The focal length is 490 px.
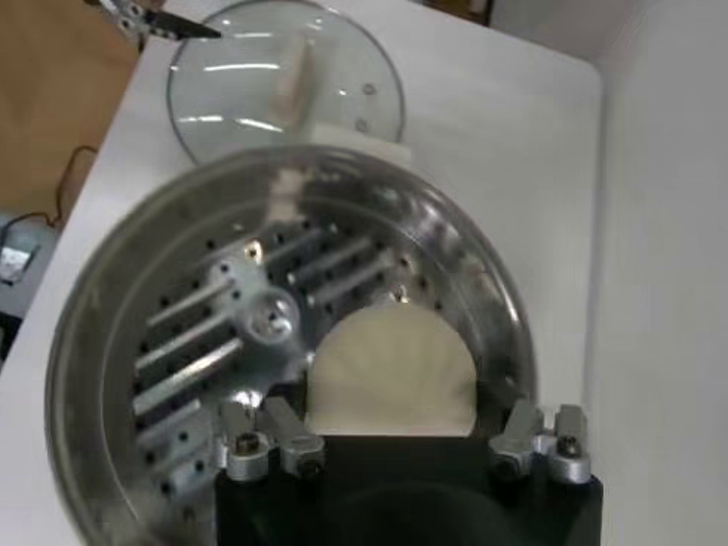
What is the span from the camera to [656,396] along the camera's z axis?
456 mm

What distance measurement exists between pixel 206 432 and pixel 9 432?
248mm

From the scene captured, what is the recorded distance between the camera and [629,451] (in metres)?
0.472

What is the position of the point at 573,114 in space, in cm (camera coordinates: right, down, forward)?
(29.0, -21.8, 66.7)

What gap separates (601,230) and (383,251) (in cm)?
36.5

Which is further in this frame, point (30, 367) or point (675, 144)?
point (675, 144)

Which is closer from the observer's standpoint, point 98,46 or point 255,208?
point 255,208

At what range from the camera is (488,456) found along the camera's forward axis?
154 mm

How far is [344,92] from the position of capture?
0.604 meters

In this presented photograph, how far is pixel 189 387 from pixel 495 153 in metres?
0.469

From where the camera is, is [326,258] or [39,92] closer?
[326,258]

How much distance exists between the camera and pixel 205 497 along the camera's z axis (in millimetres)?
333

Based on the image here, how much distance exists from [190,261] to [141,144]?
0.255 metres

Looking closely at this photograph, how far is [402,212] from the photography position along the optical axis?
0.383 metres

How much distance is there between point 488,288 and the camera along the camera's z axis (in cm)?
33.6

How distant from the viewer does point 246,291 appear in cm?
37.5

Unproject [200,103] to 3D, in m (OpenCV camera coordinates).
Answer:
(-0.192, -0.200, 0.573)

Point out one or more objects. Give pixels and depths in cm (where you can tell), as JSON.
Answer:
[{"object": "perforated steamer basket", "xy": [172, 321], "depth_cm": 36.2}, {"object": "pale baozi", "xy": [383, 374], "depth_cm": 21.9}, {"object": "glass lid", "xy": [282, 74]}]
